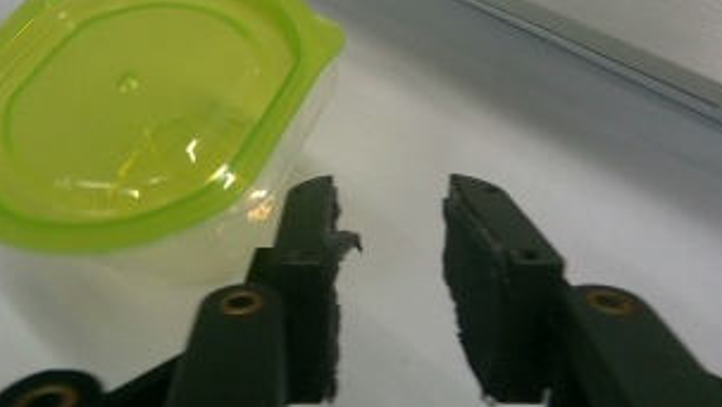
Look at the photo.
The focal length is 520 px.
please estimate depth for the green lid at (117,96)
14.3 cm

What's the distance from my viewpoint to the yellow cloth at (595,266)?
can't see any yellow cloth

